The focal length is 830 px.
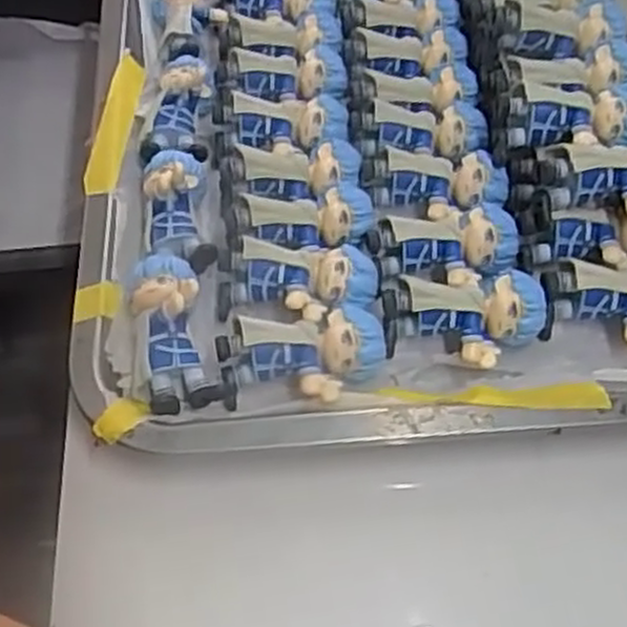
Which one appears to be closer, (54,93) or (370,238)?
(370,238)

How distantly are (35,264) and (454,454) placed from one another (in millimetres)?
373

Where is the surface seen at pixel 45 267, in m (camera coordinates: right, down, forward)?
(-0.186, -0.032, 0.570)

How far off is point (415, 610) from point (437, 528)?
0.097 ft

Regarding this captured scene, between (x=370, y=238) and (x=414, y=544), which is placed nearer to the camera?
(x=414, y=544)

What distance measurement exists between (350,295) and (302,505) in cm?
8.0

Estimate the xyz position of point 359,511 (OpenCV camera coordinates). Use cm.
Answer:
(1.7, 7.2, 29.8)

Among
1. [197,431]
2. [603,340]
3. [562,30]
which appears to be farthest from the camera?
[562,30]

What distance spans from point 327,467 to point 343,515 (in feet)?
0.059

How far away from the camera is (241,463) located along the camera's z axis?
303 millimetres

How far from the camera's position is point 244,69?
15.12 inches

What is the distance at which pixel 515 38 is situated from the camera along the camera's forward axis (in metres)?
0.371

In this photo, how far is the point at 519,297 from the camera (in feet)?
1.019

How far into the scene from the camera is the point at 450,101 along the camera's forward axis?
1.246 feet

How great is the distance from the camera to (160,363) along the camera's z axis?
11.63 inches

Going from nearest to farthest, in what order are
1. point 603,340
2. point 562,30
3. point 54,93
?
point 603,340
point 562,30
point 54,93

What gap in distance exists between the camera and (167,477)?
29.9cm

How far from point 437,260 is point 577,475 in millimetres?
97

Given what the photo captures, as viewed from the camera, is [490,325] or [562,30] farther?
[562,30]

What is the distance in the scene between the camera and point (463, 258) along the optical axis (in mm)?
332

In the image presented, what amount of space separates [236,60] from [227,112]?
2.8 centimetres

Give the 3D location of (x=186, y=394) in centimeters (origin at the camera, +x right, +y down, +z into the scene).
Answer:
(-4.7, 3.0, 30.4)

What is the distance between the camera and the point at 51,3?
82.0cm
